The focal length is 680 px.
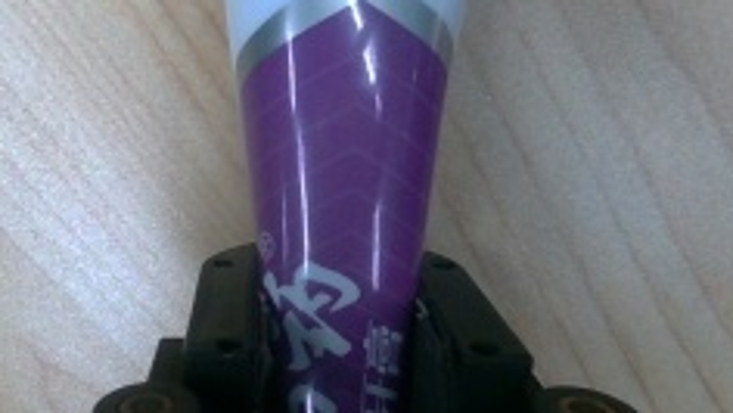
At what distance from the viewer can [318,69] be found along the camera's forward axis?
68 mm

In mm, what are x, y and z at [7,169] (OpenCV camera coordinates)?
(-57, -6, 102)

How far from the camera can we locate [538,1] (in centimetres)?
11.1

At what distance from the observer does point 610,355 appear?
4.83 inches

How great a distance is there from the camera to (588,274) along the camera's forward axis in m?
0.120

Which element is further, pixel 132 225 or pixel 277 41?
pixel 132 225

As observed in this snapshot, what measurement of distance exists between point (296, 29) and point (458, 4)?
0.056 feet

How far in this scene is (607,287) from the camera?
0.120 m

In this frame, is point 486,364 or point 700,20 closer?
point 486,364

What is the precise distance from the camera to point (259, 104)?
0.071 meters

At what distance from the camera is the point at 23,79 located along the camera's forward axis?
100mm

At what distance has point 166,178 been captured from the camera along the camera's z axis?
10.6 centimetres

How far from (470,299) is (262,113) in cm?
3.3

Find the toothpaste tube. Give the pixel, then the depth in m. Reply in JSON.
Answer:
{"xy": [343, 135], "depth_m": 0.069}

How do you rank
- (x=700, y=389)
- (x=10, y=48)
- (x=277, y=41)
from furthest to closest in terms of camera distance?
1. (x=700, y=389)
2. (x=10, y=48)
3. (x=277, y=41)

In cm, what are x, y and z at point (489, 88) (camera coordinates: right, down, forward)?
(1.9, -1.8, 11.2)

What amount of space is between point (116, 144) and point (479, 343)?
0.064 metres

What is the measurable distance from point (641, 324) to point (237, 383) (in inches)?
3.16
